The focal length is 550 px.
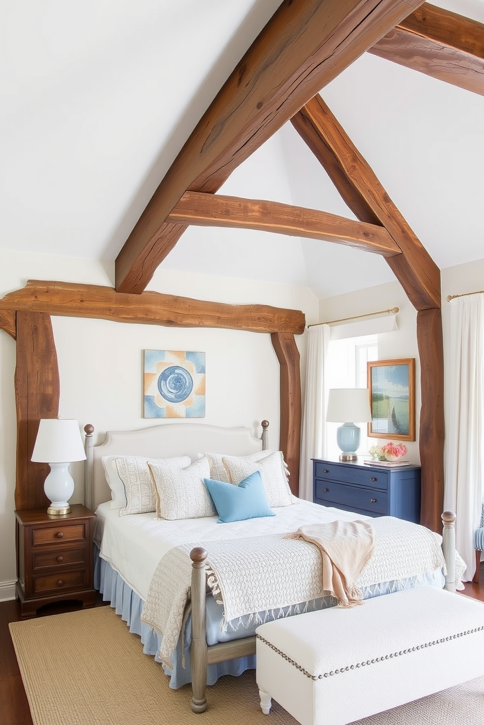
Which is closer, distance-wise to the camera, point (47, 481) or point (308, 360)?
point (47, 481)

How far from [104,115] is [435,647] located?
9.77 ft

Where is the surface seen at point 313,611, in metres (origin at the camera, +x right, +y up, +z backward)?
(0.35, -1.22, -2.65)

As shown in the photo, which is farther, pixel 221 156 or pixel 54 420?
pixel 54 420

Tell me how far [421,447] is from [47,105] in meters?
3.51

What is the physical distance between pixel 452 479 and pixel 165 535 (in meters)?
2.28

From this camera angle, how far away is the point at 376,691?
2.20 m

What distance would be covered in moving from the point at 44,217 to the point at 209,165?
1.49 m

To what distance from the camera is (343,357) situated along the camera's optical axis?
5749 mm

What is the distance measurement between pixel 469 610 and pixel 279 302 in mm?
3464

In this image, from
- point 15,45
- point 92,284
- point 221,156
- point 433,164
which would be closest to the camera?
point 15,45

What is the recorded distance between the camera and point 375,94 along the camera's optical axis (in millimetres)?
3479

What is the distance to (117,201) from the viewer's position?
3.64 metres

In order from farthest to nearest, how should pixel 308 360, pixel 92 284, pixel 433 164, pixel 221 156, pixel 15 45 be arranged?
pixel 308 360 > pixel 92 284 > pixel 433 164 > pixel 221 156 > pixel 15 45

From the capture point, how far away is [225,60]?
2.57 meters

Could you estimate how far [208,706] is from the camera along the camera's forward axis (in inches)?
98.5

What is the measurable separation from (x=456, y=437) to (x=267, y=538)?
193 centimetres

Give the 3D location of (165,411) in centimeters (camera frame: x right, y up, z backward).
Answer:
(-66, -43, -469)

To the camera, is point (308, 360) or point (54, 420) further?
point (308, 360)

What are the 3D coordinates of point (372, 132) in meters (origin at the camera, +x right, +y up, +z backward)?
(0.88, 1.55, -3.75)

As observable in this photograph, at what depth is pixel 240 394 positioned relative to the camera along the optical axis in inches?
202

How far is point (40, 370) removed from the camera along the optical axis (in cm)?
409

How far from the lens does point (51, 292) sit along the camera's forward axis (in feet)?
13.8
